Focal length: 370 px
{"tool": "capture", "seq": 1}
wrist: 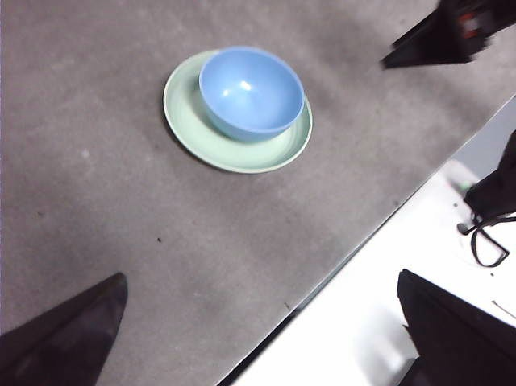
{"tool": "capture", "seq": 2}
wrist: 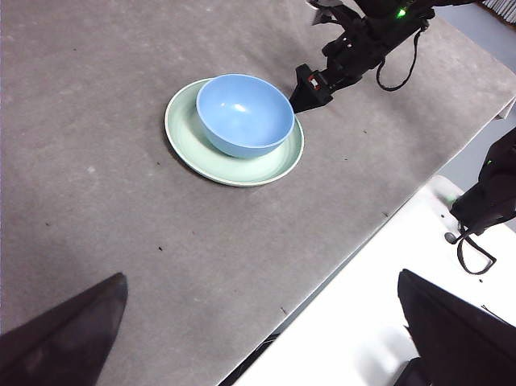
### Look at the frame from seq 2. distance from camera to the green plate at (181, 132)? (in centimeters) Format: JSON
{"estimate_cm": 50.9}

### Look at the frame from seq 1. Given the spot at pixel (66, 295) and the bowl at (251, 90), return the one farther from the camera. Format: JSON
{"estimate": "bowl at (251, 90)"}

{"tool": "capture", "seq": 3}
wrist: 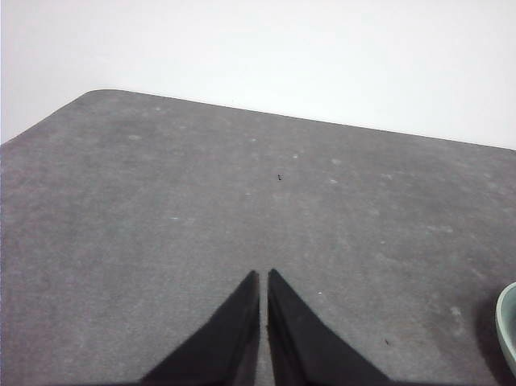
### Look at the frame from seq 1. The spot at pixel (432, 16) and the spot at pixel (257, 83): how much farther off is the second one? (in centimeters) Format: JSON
{"estimate_cm": 19.7}

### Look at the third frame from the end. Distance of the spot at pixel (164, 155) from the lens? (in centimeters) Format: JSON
{"estimate_cm": 45.3}

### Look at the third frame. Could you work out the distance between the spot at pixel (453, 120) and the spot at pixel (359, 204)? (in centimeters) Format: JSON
{"estimate_cm": 42.0}

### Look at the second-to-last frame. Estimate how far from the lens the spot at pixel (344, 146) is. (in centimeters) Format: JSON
{"estimate_cm": 59.4}

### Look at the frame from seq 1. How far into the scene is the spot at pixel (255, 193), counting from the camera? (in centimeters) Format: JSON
{"estimate_cm": 46.3}

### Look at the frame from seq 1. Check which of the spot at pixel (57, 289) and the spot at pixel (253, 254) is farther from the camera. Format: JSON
{"estimate": "spot at pixel (253, 254)"}

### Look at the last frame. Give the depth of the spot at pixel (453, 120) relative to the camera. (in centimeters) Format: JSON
{"estimate_cm": 74.8}

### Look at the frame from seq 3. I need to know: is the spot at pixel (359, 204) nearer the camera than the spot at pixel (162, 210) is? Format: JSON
{"estimate": false}

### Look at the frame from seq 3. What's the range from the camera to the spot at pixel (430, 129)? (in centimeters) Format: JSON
{"estimate_cm": 75.6}

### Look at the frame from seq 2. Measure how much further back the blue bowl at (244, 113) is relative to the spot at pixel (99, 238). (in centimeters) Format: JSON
{"estimate_cm": 14.4}

